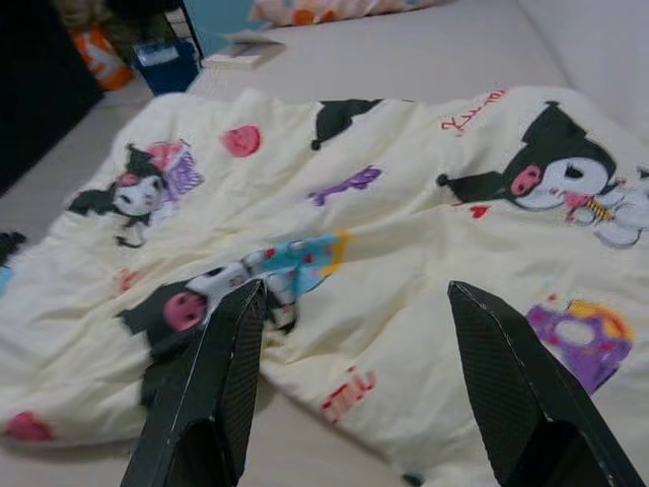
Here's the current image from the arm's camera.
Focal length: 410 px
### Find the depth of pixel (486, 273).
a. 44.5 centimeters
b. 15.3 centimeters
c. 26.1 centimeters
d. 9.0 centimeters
a.

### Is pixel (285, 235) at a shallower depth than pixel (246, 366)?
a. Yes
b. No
b.

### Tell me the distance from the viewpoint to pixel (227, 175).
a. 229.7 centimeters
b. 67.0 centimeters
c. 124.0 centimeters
b.

